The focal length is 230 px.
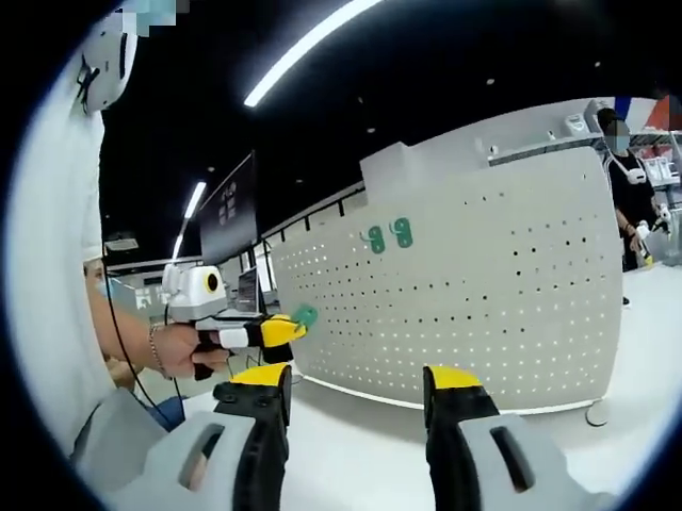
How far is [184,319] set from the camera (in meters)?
0.208

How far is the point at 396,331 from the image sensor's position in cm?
36.0

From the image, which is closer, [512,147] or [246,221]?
[246,221]

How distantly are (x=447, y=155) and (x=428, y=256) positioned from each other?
9.068 feet

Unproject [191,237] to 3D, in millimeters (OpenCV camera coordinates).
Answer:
(-3618, -532, 4065)

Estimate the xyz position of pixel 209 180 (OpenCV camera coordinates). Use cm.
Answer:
(-216.1, -122.0, 271.9)

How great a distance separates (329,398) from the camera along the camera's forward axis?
0.438m

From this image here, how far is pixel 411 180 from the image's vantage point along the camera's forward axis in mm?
2727

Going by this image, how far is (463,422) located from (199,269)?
0.966 feet

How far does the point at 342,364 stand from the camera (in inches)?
17.86

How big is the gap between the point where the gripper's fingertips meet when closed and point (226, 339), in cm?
17.3

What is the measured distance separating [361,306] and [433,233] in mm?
183

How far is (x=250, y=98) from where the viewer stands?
4.618 feet

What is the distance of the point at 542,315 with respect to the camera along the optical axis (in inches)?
8.30

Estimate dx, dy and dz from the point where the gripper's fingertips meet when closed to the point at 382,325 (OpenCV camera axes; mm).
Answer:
(37, 54, 250)

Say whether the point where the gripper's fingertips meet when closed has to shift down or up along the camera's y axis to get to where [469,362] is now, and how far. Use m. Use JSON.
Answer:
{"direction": "down", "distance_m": 0.095}

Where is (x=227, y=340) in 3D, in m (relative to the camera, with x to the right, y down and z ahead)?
(-0.138, 0.086, 0.208)

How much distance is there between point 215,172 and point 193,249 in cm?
285.1

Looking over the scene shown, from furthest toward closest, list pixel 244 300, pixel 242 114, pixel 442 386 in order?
pixel 242 114 → pixel 244 300 → pixel 442 386

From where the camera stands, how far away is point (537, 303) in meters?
0.216

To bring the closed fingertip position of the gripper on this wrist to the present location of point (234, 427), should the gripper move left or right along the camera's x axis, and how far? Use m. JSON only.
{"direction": "left", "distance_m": 0.049}

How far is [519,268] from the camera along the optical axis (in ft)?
0.760

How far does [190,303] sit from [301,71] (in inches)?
92.12

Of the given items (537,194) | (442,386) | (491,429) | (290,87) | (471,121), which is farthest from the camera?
(471,121)

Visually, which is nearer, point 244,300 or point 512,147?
point 244,300

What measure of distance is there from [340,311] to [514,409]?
0.373 meters

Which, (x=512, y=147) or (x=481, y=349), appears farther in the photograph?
(x=512, y=147)
